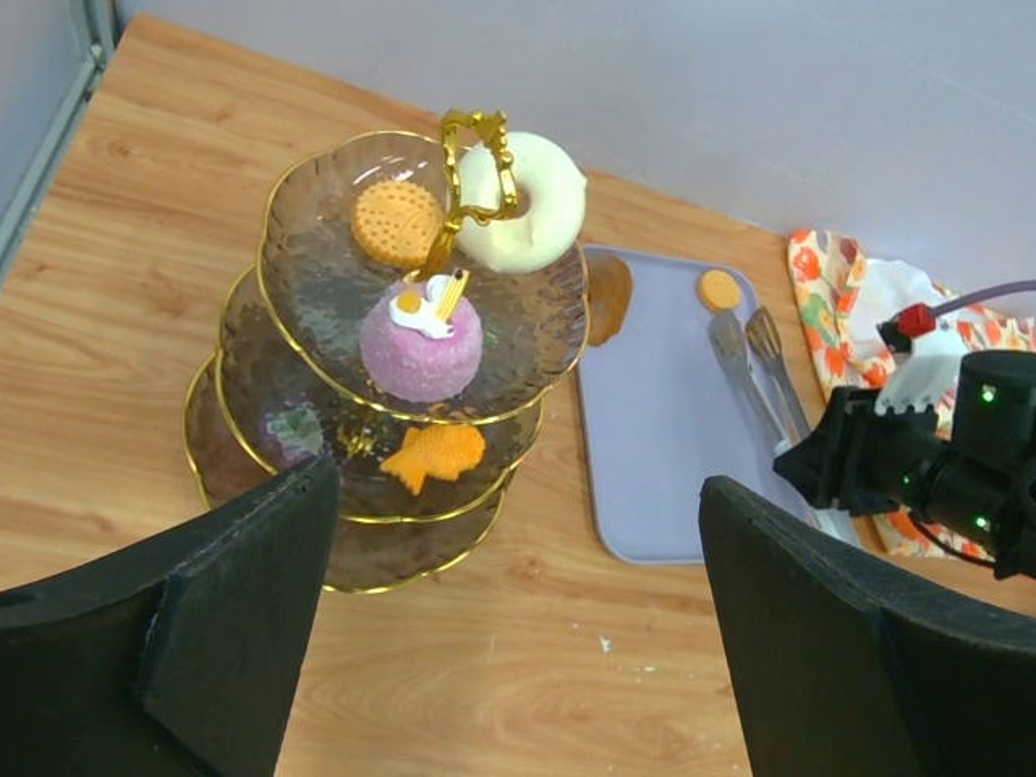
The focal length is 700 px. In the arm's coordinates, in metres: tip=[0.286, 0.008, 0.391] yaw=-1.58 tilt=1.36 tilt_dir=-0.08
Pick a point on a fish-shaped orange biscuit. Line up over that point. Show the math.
Fish-shaped orange biscuit: at (444, 449)
Where the gripper would land: (329, 663)
Error right in the image: about 0.038 m
Error up in the image: about 0.109 m
Image right, in the arm's axes = (cos(yaw), sin(yaw)) = (cos(-1.58), sin(-1.58)) = (-0.009, -1.000)
Image up, in the arm's axes = (-sin(yaw), cos(yaw)) = (1.000, -0.009)
Move = error right * image right + error up * image up = 0.038 * (-0.009, -1.000) + 0.109 * (1.000, -0.009) = (0.109, -0.039) m
Target = tip + move = (0.286, 0.008) + (0.109, -0.039) = (0.395, -0.031) m
Length of the move = sqrt(0.109^2 + (-0.039)^2) = 0.116 m
Lined up to begin with (within 0.02 m)? 0.116 >= 0.02, so no
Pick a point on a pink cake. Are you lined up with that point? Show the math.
Pink cake: at (420, 365)
Where the gripper would land: (329, 663)
Error right in the image: about -0.002 m
Error up in the image: about 0.096 m
Image right, in the arm's axes = (cos(yaw), sin(yaw)) = (cos(-1.58), sin(-1.58)) = (-0.009, -1.000)
Image up, in the arm's axes = (-sin(yaw), cos(yaw)) = (1.000, -0.009)
Move = error right * image right + error up * image up = -0.002 * (-0.009, -1.000) + 0.096 * (1.000, -0.009) = (0.096, 0.001) m
Target = tip + move = (0.286, 0.008) + (0.096, 0.001) = (0.382, 0.009) m
Length of the move = sqrt(0.096^2 + 0.001^2) = 0.096 m
Lined up (within 0.02 m)? 0.096 >= 0.02, so no
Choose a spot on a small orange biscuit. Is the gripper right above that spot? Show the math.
Small orange biscuit: at (395, 217)
Where the gripper would land: (329, 663)
Error right in the image: about -0.020 m (measured parallel to the ground, though from here the point appears right of the landing spot)
Error up in the image: about 0.174 m
Image right, in the arm's axes = (cos(yaw), sin(yaw)) = (cos(-1.58), sin(-1.58)) = (-0.009, -1.000)
Image up, in the arm's axes = (-sin(yaw), cos(yaw)) = (1.000, -0.009)
Move = error right * image right + error up * image up = -0.020 * (-0.009, -1.000) + 0.174 * (1.000, -0.009) = (0.174, 0.018) m
Target = tip + move = (0.286, 0.008) + (0.174, 0.018) = (0.460, 0.026) m
Length of the move = sqrt(0.174^2 + 0.018^2) = 0.175 m
Lined up (within 0.02 m)? 0.175 >= 0.02, so no
